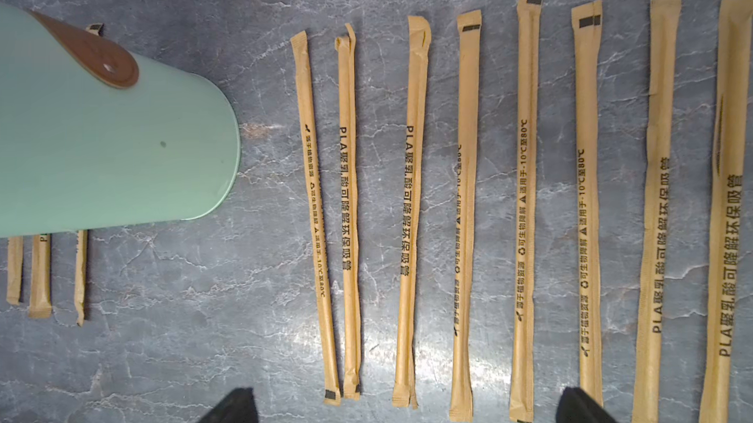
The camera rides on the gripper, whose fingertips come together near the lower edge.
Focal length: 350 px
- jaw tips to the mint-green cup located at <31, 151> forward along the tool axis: 7.7 centimetres
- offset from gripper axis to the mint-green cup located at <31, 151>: left by 15.5 centimetres, up by 4.3 centimetres
